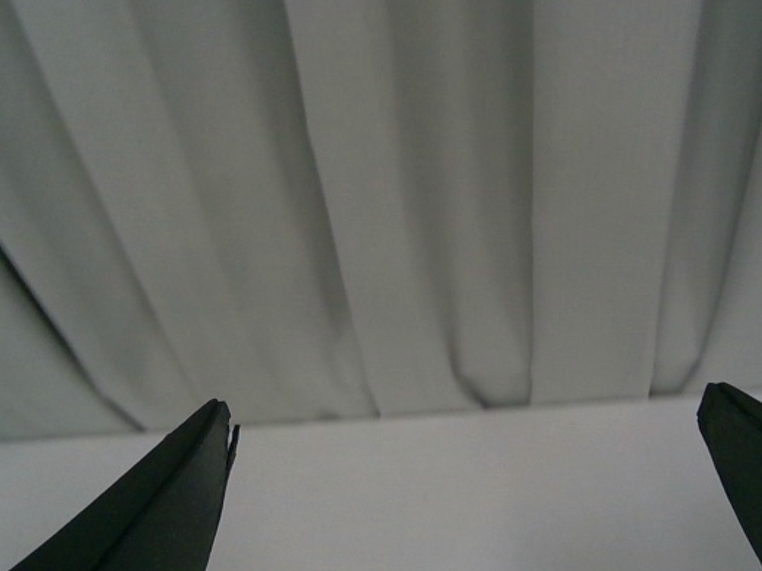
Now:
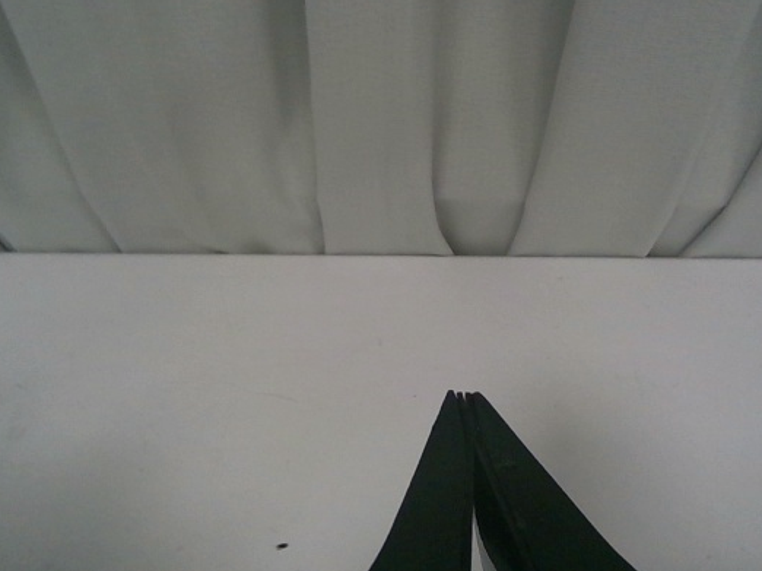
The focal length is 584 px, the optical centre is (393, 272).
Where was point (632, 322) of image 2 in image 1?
[636, 459]
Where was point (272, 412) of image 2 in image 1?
[346, 561]
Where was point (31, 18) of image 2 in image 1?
[160, 299]
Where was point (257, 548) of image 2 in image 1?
out of view
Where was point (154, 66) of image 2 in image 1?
[241, 315]
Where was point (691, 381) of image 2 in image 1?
[686, 514]
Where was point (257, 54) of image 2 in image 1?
[311, 300]
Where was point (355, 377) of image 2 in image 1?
[408, 526]
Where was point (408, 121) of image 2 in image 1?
[424, 332]
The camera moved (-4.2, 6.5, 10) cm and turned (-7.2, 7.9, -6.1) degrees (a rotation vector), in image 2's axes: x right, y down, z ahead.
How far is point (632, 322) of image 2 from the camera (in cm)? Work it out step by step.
Match in image 1: (636, 459)
Lens distortion: small
With the camera's turn undone = (636, 459) rotated by (7.2, -7.9, 6.1) degrees = (524, 393)
Disparity in x = 524 − 632 = -108 px
Pixels from centre = 524 − 393 = 131 px
Depth = (focal length × move right − pixels from centre × move ahead) ÷ disparity = (584 × (-4.2) − 131 × 10) ÷ (-108) = (-2452.8 − 1310) ÷ (-108) = -3762.8 ÷ (-108) = 34.8 cm
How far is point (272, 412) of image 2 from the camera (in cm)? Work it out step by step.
Match in image 1: (346, 561)
Lens distortion: small
With the camera's turn undone = (346, 561) rotated by (7.2, -7.9, 6.1) degrees = (242, 470)
Disparity in y = 470 − 412 = 58 px
Pixels from centre = 470 − 272 = 198 px
Depth = (focal length × move down − pixels from centre × move ahead) ÷ disparity = (584 × 6.5 − 198 × 10) ÷ 58 = (3796 − 1980) ÷ 58 = 1816 ÷ 58 = 31.3 cm
